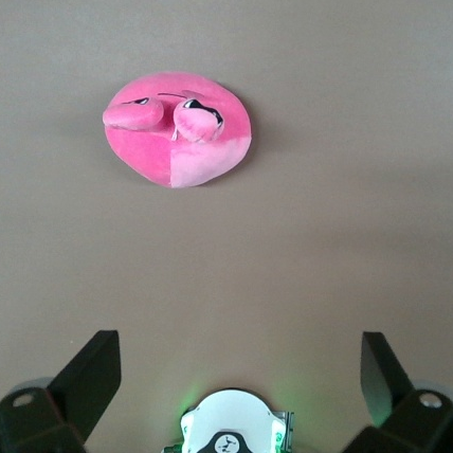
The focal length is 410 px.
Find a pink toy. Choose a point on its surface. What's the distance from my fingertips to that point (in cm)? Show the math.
Where the fingertips would meet: pixel (240, 358), depth ~ 16.4 cm
Pink toy: pixel (177, 127), depth ~ 43.8 cm
Forward = object depth - fingertip depth = 43.8 - 16.4 = 27.4 cm
Right of the fingertips ~ -8.5 cm
Down from the fingertips ~ -14.3 cm
Straight-line distance = sqrt(forward**2 + right**2 + down**2) = sqrt(27.4**2 + (-8.5)**2 + (-14.3)**2) = 32.1 cm
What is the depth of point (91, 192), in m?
0.631
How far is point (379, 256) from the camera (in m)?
0.639
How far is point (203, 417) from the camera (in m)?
0.695
